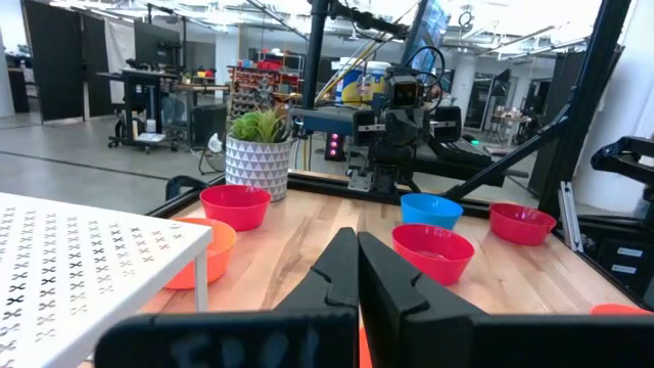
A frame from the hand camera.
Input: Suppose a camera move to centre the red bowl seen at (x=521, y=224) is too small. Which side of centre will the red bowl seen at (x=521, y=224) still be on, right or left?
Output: right
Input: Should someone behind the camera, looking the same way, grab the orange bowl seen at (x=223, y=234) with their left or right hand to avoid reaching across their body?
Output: left
